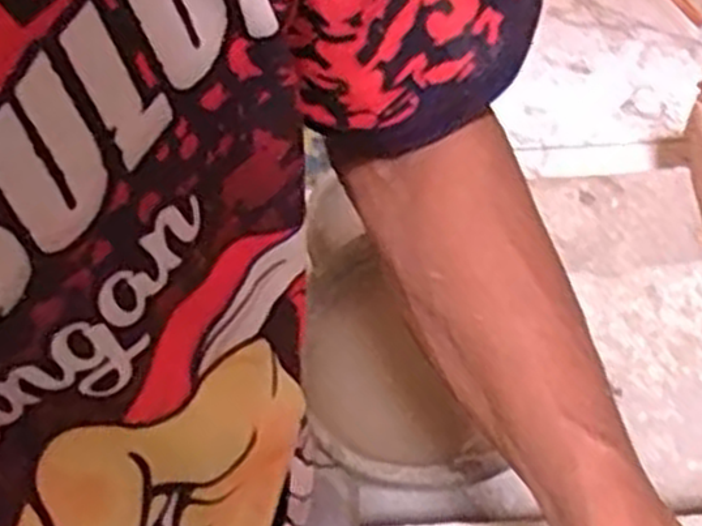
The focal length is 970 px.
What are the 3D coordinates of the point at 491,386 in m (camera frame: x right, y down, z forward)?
(0.057, 0.050, 0.393)

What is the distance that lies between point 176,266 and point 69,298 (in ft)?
0.118

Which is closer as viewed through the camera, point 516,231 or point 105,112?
point 105,112

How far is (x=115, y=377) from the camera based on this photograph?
0.961ft

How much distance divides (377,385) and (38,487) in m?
0.535

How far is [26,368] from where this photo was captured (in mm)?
272

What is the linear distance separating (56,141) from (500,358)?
215 mm

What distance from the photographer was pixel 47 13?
0.216 metres

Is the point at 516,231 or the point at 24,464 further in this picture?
the point at 516,231

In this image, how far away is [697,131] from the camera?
1.304 m

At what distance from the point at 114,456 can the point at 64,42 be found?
0.160m

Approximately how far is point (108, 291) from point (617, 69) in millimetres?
1525

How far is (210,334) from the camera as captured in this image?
1.082 ft

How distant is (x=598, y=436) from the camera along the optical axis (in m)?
0.368

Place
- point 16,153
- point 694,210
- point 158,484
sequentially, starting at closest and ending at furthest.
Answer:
point 16,153 < point 158,484 < point 694,210

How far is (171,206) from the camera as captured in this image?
0.270m

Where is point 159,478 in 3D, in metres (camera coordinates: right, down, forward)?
(-0.069, 0.077, 0.357)

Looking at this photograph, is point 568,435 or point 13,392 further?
point 568,435

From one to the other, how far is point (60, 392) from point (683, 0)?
167.7 cm

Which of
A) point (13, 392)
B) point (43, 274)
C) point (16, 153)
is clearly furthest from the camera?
point (13, 392)

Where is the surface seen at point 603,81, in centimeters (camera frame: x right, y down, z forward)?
(44.2, -31.7, 165.9)

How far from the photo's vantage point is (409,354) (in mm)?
847

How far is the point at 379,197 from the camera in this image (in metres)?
0.430
